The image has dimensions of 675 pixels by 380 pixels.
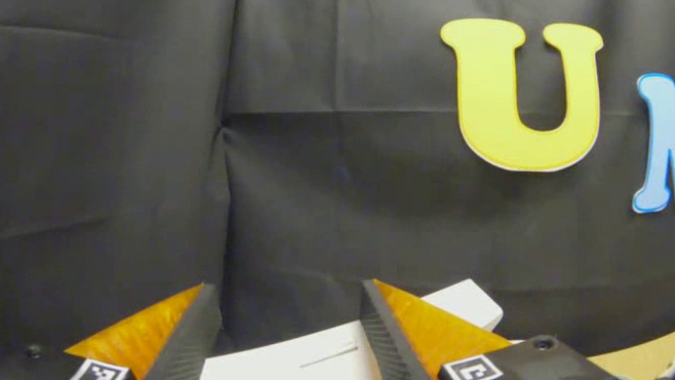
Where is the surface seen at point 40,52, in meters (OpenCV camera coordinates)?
(-0.503, -0.251, 0.337)

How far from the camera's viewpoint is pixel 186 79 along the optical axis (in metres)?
0.66

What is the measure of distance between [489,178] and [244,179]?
1.831 feet

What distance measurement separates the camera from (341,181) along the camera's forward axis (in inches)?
27.19

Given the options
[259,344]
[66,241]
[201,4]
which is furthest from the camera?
[259,344]

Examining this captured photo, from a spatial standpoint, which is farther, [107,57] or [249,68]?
[249,68]

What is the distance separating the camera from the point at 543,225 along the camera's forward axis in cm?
55.1

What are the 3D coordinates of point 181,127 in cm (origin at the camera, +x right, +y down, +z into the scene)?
(-35.4, -15.5, 66.8)

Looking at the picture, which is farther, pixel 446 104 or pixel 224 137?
pixel 224 137

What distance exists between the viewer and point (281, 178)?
74.4cm

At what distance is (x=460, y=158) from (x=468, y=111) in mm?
103

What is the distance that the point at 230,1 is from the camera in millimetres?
753

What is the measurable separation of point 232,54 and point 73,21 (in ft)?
1.50

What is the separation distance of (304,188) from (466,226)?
1.175 feet

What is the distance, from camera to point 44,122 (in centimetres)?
38.0

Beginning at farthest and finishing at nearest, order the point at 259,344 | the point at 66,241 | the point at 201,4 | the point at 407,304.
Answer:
1. the point at 259,344
2. the point at 201,4
3. the point at 66,241
4. the point at 407,304

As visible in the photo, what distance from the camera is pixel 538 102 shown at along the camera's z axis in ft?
1.73

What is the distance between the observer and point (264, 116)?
2.466 feet

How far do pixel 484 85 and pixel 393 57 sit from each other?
204mm

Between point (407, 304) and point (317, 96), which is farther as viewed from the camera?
point (317, 96)

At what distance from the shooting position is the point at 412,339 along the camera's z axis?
0.11 metres

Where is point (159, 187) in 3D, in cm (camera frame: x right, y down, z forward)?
(-37.9, 0.3, 63.0)

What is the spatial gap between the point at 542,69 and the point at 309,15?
559 mm
